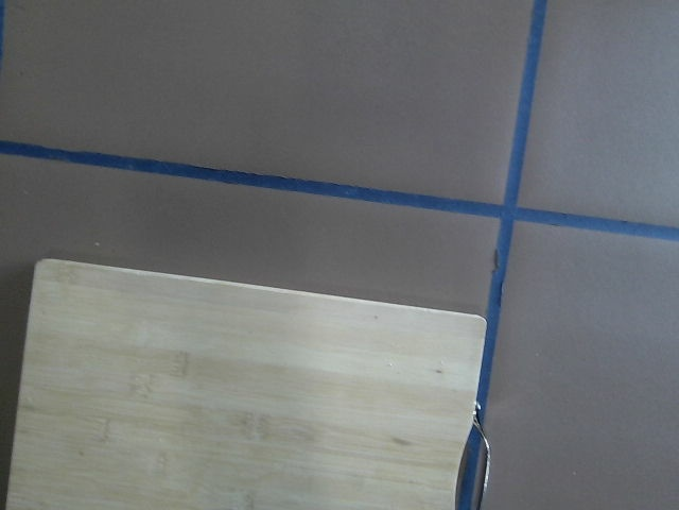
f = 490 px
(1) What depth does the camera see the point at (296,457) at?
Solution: 14.4 inches.
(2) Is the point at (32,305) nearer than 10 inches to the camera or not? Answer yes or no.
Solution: No.
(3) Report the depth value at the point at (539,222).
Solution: 14.7 inches.
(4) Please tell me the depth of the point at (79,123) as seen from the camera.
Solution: 14.7 inches.
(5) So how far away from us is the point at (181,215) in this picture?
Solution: 14.8 inches.
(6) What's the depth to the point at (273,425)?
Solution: 14.3 inches.
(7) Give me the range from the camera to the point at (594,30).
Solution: 14.6 inches.
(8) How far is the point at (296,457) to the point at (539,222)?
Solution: 10.0 inches.
